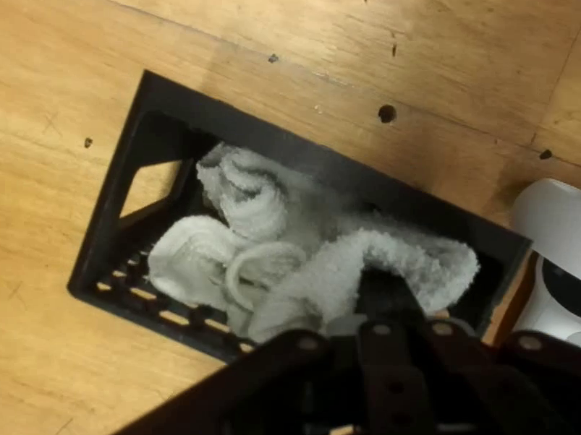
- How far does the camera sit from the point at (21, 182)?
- Approx. 30.5 centimeters.
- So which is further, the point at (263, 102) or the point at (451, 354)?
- The point at (263, 102).
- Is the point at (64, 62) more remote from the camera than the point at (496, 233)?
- Yes.
